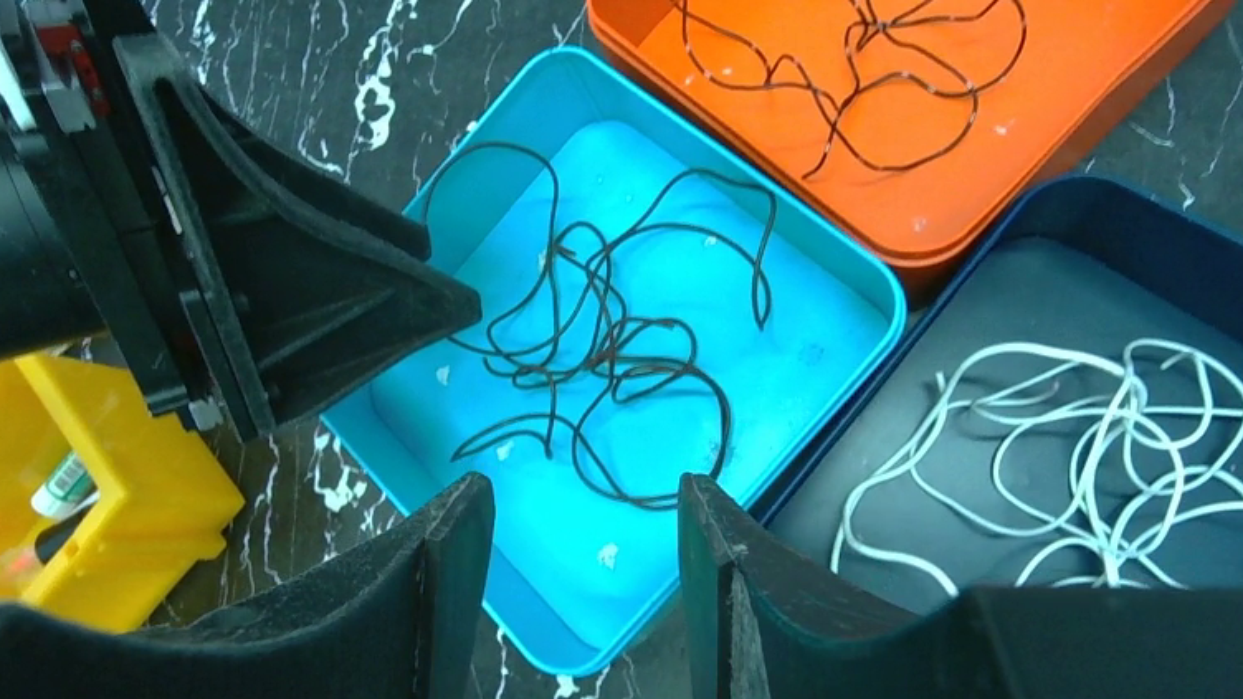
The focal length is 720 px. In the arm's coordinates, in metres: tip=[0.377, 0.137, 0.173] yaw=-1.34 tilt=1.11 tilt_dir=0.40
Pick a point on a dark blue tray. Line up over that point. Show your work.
Dark blue tray: pixel (1096, 271)
Where the gripper would land: (716, 520)
Gap right in the image: about 0.147 m
Gap up in the image: about 0.088 m
Image right, in the arm's axes = (cos(yaw), sin(yaw)) = (cos(-1.34), sin(-1.34)) = (0.229, -0.973)
Image up, in the arm's axes = (-sin(yaw), cos(yaw)) = (0.973, 0.229)
Move = gap right * image right + gap up * image up = 0.147 * (0.229, -0.973) + 0.088 * (0.973, 0.229) = (0.119, -0.123) m
Goal = tip + move = (0.377, 0.137) + (0.119, -0.123) = (0.496, 0.014) m
Length of the move = sqrt(0.119^2 + (-0.123)^2) = 0.171 m
Already lined up (within 0.02 m)? 0.171 >= 0.02, so no
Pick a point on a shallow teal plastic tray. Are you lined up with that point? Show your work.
Shallow teal plastic tray: pixel (584, 565)
Where the gripper would land: (716, 520)
Gap right in the image: about -0.057 m
Gap up in the image: about -0.017 m
Image right, in the arm's axes = (cos(yaw), sin(yaw)) = (cos(-1.34), sin(-1.34)) = (0.229, -0.973)
Image up, in the arm's axes = (-sin(yaw), cos(yaw)) = (0.973, 0.229)
Move = gap right * image right + gap up * image up = -0.057 * (0.229, -0.973) + (-0.017) * (0.973, 0.229) = (-0.030, 0.052) m
Goal = tip + move = (0.377, 0.137) + (-0.030, 0.052) = (0.347, 0.189) m
Length of the move = sqrt((-0.030)^2 + 0.052^2) = 0.060 m
Lined up (within 0.02 m)? 0.060 >= 0.02, so no
